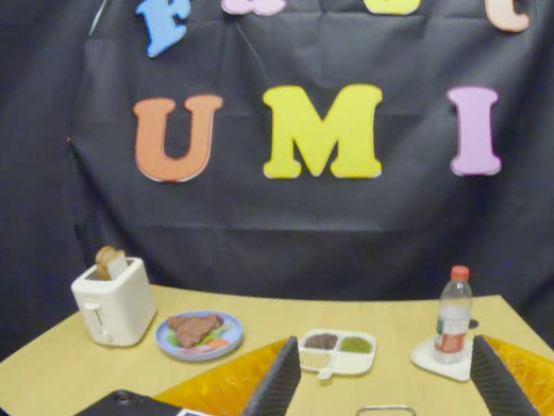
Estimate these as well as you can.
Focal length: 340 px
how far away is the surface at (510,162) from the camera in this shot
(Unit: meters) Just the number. 0.846
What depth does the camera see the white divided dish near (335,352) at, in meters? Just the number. 0.609
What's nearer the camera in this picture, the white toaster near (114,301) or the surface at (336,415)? surface at (336,415)
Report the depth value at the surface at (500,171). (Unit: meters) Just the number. 0.857
